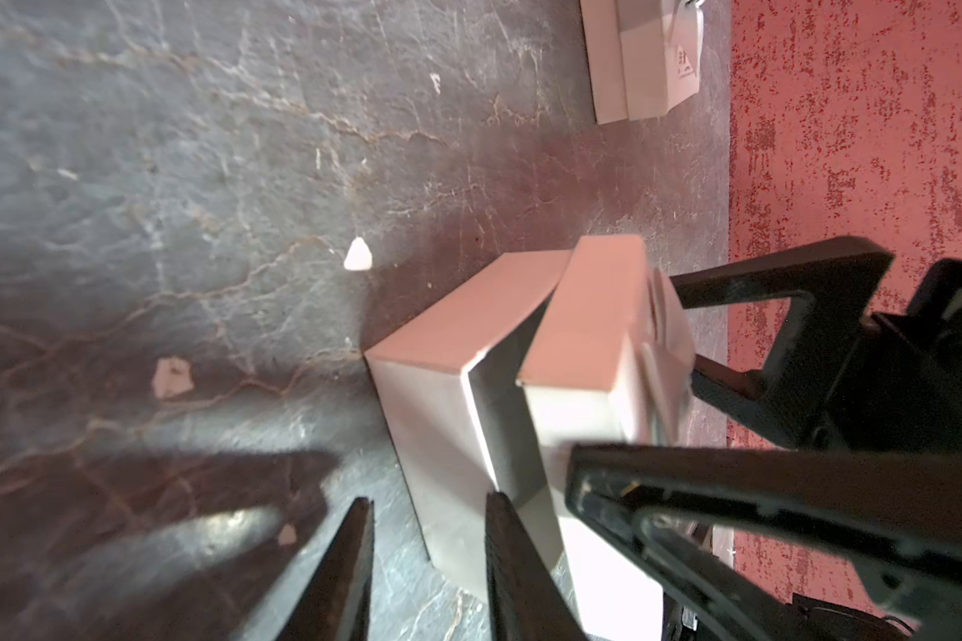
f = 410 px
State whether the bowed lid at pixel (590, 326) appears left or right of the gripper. Right
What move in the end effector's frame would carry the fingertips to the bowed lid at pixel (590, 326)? Right 3.6 cm, up 3.8 cm, forward 1.7 cm
